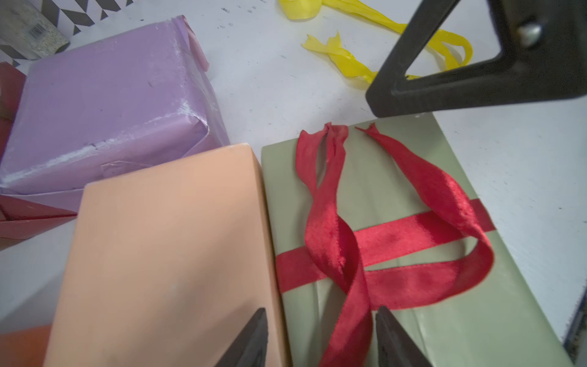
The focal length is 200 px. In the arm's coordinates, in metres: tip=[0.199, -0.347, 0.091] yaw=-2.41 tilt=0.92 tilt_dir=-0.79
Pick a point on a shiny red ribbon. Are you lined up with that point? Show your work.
Shiny red ribbon: pixel (337, 253)
Where the gripper would land, going straight down: (308, 307)
Offset right in the image ≈ 0.016 m
Offset up in the image ≈ 0.024 m
Image right, in the arm's axes = (cos(yaw), sin(yaw)) = (cos(-2.41), sin(-2.41)) = (-0.744, -0.668)
Image up, in the arm's axes = (-sin(yaw), cos(yaw)) = (0.668, -0.744)
Move = offset right * image right + offset up * image up = 0.016 * (-0.744, -0.668) + 0.024 * (0.668, -0.744) = (0.004, -0.029) m
Target = tip + move = (0.199, -0.347) + (0.004, -0.029) = (0.203, -0.376) m
Distance to move = sqrt(0.004^2 + (-0.029)^2) = 0.029 m
Lined up (within 0.02 m)? 0.029 >= 0.02, so no
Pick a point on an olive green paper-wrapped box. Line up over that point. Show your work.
Olive green paper-wrapped box: pixel (486, 328)
Where the gripper would land, going straight down: (308, 307)
Offset right in the image ≈ 0.087 m
Offset up in the image ≈ -0.009 m
Image right, in the arm's axes = (cos(yaw), sin(yaw)) = (cos(-2.41), sin(-2.41)) = (-0.744, -0.668)
Image up, in the arm's axes = (-sin(yaw), cos(yaw)) = (0.668, -0.744)
Move = offset right * image right + offset up * image up = 0.087 * (-0.744, -0.668) + (-0.009) * (0.668, -0.744) = (-0.071, -0.051) m
Target = tip + move = (0.199, -0.347) + (-0.071, -0.051) = (0.128, -0.398) m
Distance to move = sqrt((-0.071)^2 + (-0.051)^2) = 0.087 m
Lined up already (within 0.02 m)? 0.087 >= 0.02, so no
